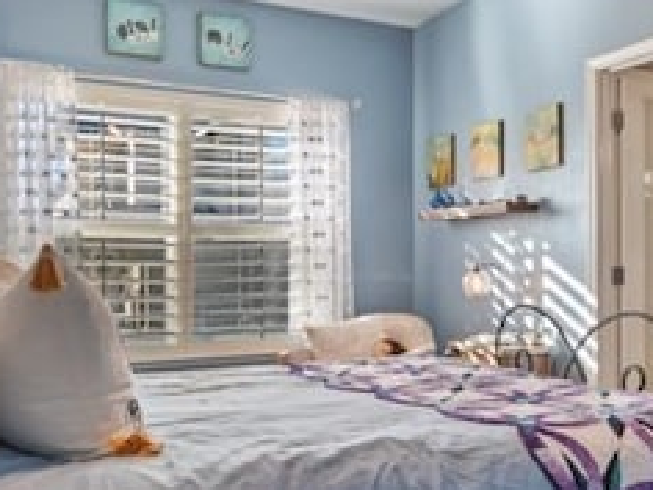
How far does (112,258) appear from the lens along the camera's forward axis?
452 centimetres

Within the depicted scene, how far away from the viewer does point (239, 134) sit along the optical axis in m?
4.83

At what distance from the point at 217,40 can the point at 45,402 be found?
360 cm

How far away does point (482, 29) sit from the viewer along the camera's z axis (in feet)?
15.3

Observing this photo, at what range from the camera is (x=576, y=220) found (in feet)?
12.7

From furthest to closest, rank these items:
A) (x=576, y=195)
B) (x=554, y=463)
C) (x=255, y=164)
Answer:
(x=255, y=164) → (x=576, y=195) → (x=554, y=463)

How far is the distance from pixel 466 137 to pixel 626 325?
1.57 meters

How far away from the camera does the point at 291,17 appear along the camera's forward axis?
4.96 m

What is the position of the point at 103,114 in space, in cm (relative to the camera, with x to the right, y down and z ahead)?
(-119, -70, 454)

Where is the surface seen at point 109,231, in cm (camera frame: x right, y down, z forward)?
(-116, -7, 453)

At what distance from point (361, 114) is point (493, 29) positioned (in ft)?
3.41

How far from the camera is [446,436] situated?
1.57 m

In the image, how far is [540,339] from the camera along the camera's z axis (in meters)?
4.04

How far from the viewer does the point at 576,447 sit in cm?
152

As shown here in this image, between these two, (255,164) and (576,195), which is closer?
(576,195)

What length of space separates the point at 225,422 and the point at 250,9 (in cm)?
353

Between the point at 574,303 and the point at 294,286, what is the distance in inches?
68.8

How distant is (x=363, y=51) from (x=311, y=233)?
127 cm

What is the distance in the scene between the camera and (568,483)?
146 cm

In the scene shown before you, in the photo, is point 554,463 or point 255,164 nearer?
point 554,463

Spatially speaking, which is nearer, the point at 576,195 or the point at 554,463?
the point at 554,463

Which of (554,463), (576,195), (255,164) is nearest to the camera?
(554,463)

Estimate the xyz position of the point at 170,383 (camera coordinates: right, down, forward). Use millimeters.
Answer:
(-468, 433, 2510)
